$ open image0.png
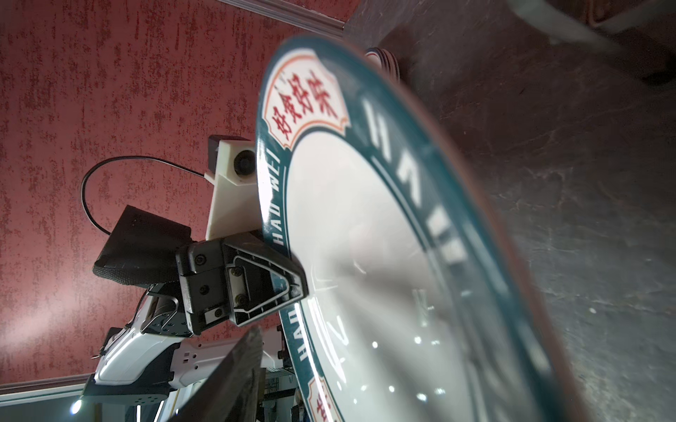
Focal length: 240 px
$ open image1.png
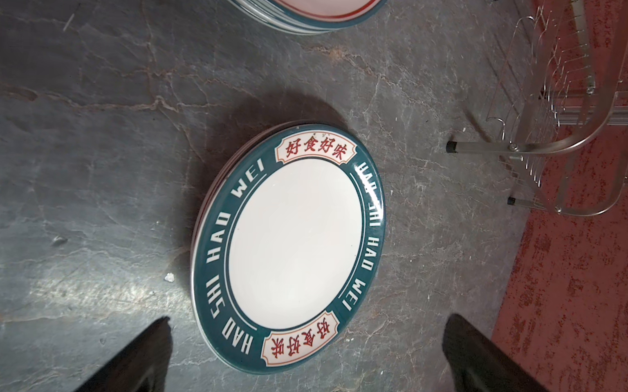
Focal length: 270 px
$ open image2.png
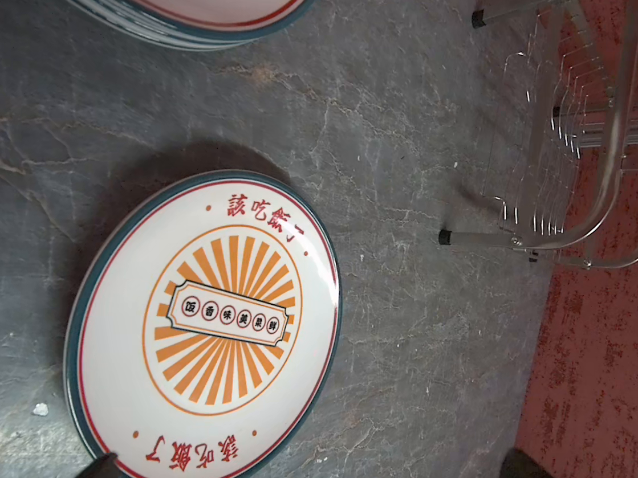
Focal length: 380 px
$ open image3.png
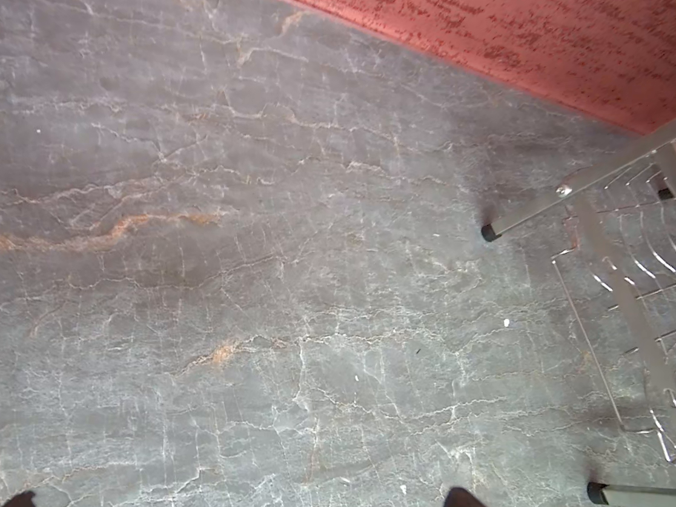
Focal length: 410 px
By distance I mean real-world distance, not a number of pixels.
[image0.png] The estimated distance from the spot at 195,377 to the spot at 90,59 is 73.0 cm.
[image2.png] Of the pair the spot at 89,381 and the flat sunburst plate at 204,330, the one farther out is the flat sunburst plate at 204,330.
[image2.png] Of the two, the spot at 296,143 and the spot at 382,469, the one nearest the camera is the spot at 296,143.
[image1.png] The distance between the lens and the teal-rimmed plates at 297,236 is 24.5 cm.
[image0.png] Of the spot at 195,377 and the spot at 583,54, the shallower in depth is the spot at 583,54.
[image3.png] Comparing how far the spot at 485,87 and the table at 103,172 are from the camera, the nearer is the table at 103,172.
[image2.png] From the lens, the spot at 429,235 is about 42.0 cm away.
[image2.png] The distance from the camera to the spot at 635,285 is 72.7 cm.
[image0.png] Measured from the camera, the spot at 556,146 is 19.3 cm away.
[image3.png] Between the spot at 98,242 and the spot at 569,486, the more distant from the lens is the spot at 569,486.
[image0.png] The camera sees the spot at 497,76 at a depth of 24.3 cm.
